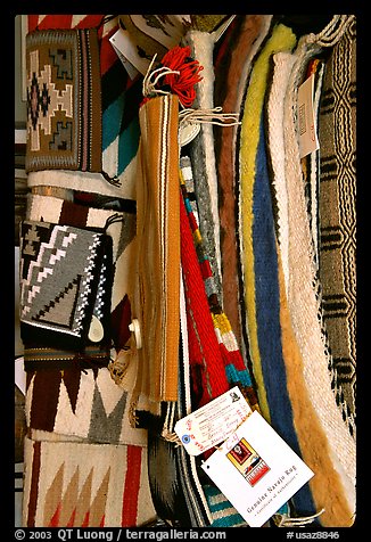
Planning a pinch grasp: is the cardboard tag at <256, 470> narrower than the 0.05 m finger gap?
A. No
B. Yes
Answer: A
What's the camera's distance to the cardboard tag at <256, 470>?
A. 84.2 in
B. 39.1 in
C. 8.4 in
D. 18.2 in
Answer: B
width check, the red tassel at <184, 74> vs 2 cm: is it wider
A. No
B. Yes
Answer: B
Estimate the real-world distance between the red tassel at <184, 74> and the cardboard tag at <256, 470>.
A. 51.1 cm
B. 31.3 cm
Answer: A
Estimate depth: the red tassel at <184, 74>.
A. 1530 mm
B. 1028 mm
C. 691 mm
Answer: B
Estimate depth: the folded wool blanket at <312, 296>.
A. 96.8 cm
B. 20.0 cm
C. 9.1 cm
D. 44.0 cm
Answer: A
